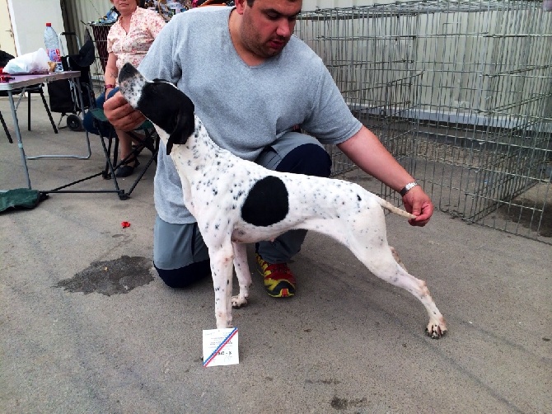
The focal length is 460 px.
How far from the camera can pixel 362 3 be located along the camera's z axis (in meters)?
5.21

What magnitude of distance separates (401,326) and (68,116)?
611 centimetres

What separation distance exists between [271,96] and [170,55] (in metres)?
0.50

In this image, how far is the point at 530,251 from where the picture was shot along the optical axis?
291 centimetres

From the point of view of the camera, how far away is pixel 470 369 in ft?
6.31

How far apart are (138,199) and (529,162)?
10.8 feet

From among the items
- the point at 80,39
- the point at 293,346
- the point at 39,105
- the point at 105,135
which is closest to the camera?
the point at 293,346

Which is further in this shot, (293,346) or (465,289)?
(465,289)

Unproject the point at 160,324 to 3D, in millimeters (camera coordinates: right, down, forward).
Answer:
(-580, 589, 2287)

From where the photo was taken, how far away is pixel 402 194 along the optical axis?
7.09ft

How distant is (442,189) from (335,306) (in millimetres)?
2167

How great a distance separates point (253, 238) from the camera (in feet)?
6.85

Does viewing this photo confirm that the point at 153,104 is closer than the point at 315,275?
Yes

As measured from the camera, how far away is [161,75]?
2123mm

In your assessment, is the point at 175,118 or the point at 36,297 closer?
the point at 175,118

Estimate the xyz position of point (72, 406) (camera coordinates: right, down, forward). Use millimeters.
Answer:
(-795, 778, 1785)

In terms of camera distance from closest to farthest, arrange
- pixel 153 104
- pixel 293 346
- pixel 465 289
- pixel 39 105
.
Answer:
pixel 153 104, pixel 293 346, pixel 465 289, pixel 39 105

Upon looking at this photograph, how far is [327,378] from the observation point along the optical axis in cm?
189

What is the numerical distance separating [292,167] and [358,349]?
940 mm

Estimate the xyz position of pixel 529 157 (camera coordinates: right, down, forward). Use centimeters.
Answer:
(203, -39, 366)

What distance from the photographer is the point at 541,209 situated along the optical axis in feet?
11.4

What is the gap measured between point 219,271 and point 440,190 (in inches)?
107

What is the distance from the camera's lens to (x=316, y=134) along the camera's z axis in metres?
2.41
